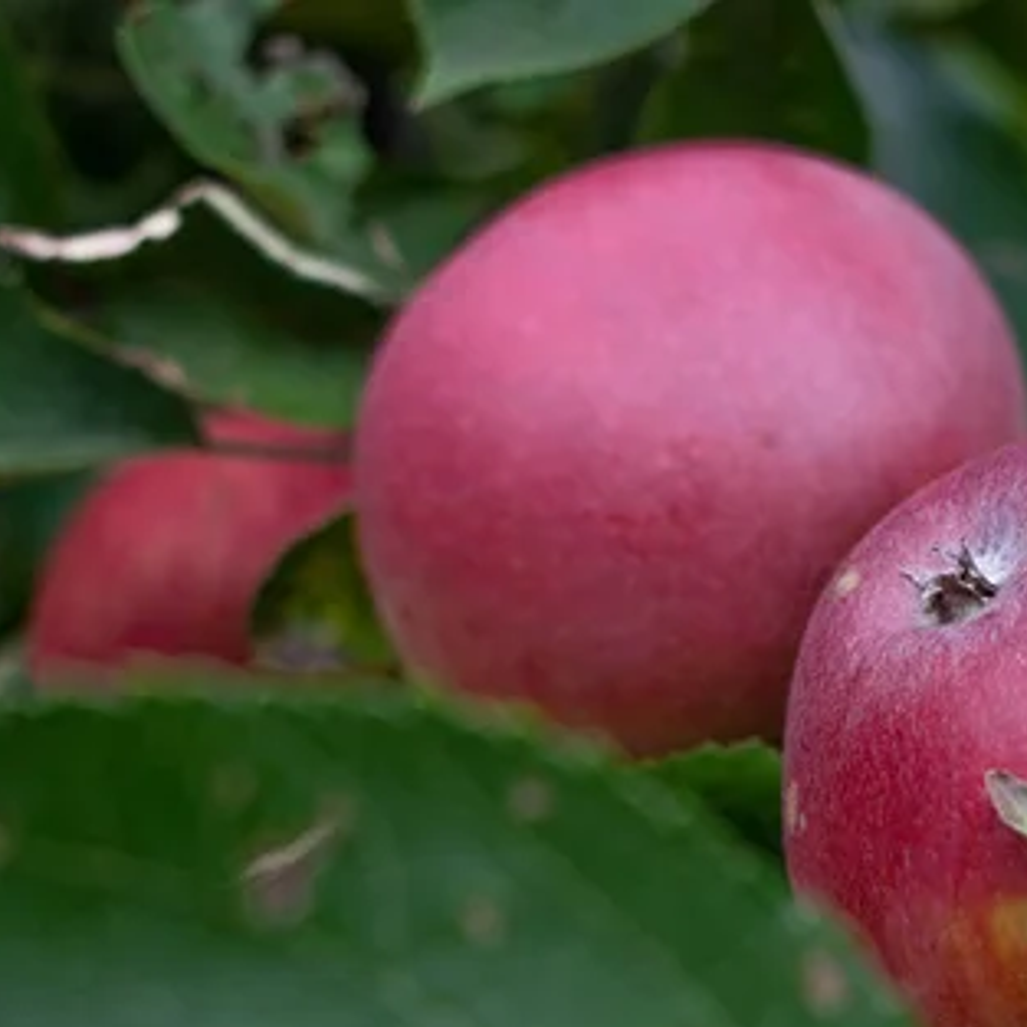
How much distance separates the camera from the blurred red apple in background @ x=178, y=549, in cm? Number only.
49.1

